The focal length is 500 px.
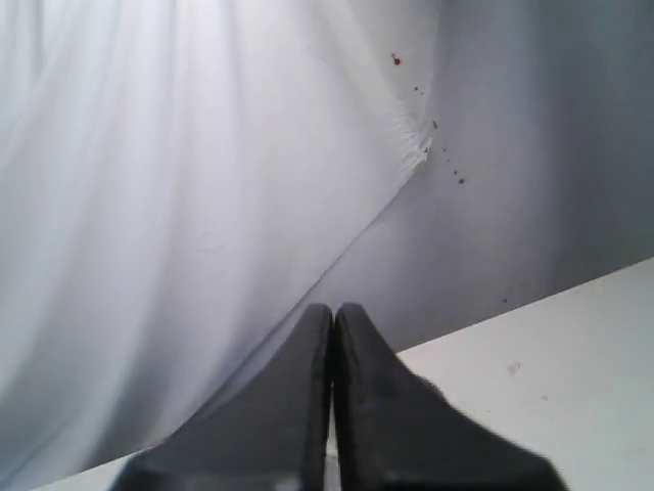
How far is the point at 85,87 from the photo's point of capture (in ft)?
3.013

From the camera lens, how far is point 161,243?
97.2 centimetres

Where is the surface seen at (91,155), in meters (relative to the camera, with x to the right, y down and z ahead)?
(-0.432, -0.127, 0.936)

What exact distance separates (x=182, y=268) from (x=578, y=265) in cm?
76.0

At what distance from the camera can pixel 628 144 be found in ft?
2.971

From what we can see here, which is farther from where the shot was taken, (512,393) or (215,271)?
(215,271)

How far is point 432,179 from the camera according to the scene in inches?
37.64

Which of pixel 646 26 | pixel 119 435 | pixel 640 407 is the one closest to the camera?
pixel 640 407

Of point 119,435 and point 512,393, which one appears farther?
point 119,435

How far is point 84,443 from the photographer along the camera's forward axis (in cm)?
104.5

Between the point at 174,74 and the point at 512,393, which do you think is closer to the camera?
the point at 512,393

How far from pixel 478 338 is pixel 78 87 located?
2.640 feet

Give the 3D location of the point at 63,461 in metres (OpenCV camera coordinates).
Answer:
(-0.543, 0.491, 1.054)

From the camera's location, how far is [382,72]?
3.007 feet

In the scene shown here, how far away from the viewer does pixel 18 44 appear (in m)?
0.923

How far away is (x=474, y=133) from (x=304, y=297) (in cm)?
45.2

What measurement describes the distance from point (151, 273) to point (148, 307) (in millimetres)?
70

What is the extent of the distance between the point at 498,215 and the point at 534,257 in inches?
4.32

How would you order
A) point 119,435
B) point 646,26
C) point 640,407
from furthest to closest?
1. point 119,435
2. point 646,26
3. point 640,407

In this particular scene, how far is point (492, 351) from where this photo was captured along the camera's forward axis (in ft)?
2.085

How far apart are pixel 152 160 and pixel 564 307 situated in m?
0.726

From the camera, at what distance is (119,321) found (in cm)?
99.5

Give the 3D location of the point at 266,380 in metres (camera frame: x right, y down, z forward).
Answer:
(-0.010, 0.026, 0.086)
